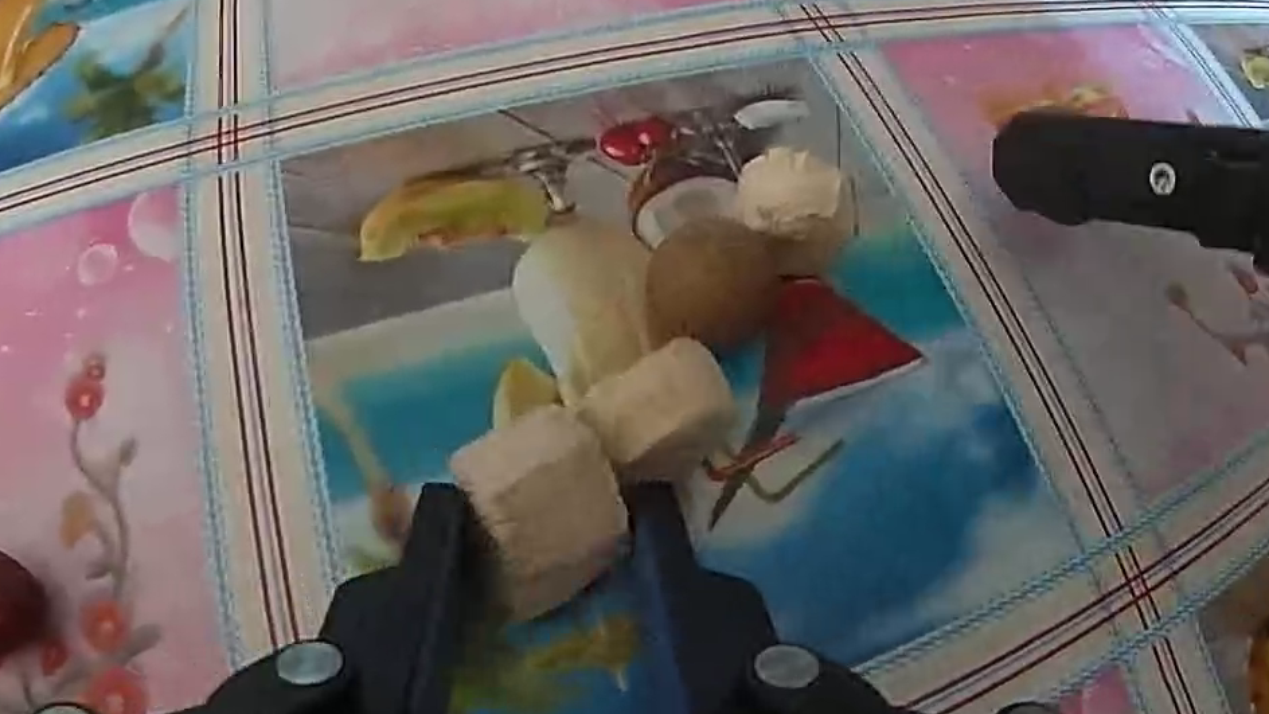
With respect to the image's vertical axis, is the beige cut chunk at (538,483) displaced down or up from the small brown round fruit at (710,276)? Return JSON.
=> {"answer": "down"}
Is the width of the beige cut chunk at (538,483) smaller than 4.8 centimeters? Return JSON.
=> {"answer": true}
